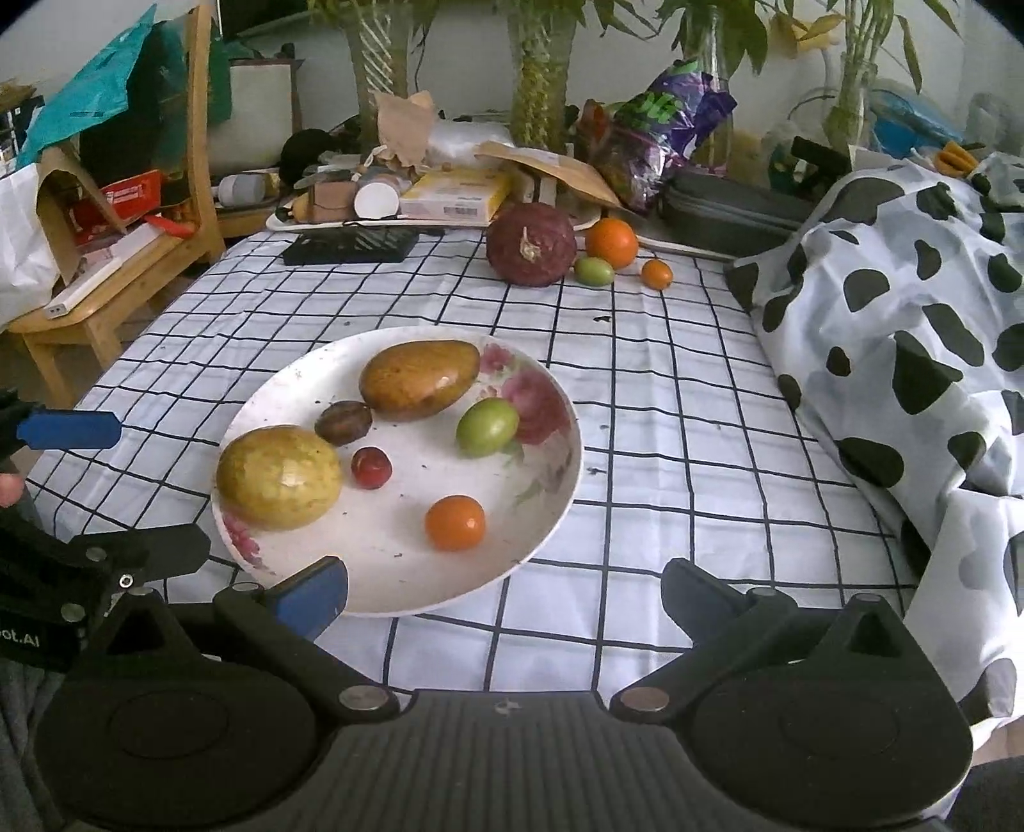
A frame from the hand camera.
If the photo is rotated 180 degrees, on which side of the green fruit at 593,271 does the oval brown fruit at 418,379 appear, right or left?
Right
To slide the tiny orange fruit at 657,274 horizontally in the image until it touches the round yellow-brown fruit at 279,477, which way does the tiny orange fruit at 657,274 move, right or left?
Left
If the robot shifts sideways to the camera's left, does it go away from or toward the dark case at 724,205?
Away from
If the two vertical halves of the frame changed places, would the round yellow-brown fruit at 279,477 be found to the right of the centre line?
Yes
With sorted(objs, key=lambda o: -o.x), would the cow-print cloth at 909,358 appear after or before a detection at the image's centre column?
Before
